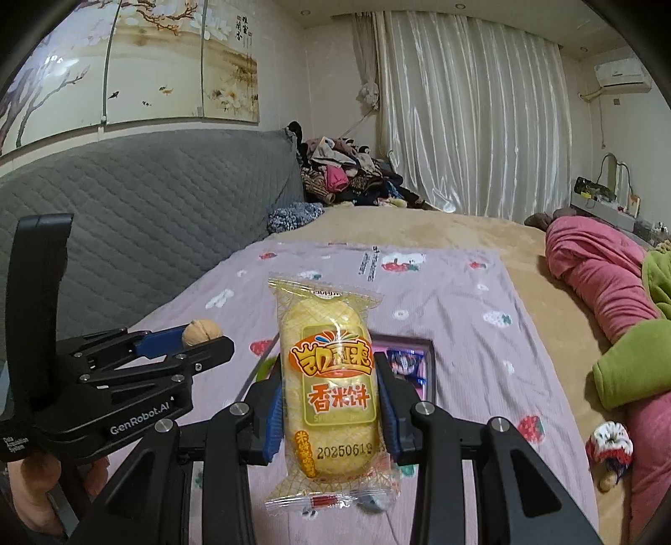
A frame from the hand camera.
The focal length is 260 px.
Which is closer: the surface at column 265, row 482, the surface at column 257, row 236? surface at column 265, row 482
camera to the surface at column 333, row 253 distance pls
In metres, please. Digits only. 0.900
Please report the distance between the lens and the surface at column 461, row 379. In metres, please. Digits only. 0.399
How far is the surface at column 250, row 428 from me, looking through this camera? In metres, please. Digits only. 0.068
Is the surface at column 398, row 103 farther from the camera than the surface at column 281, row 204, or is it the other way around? surface at column 398, row 103
